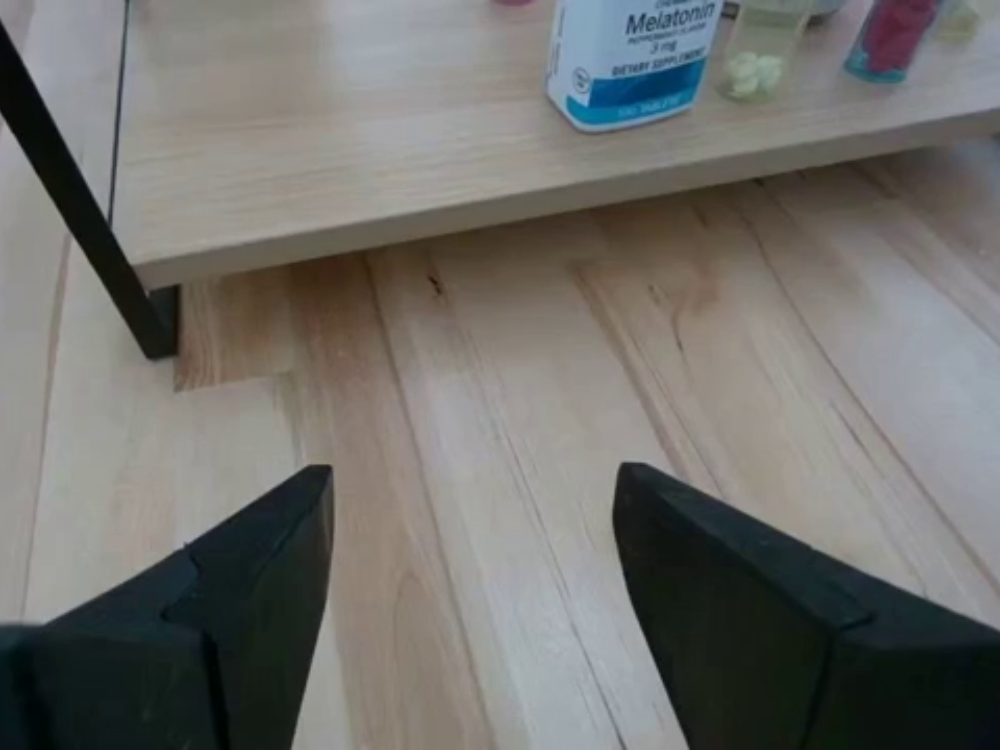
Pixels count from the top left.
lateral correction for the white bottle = right
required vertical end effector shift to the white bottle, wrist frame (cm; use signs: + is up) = +8
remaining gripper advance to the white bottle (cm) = 15
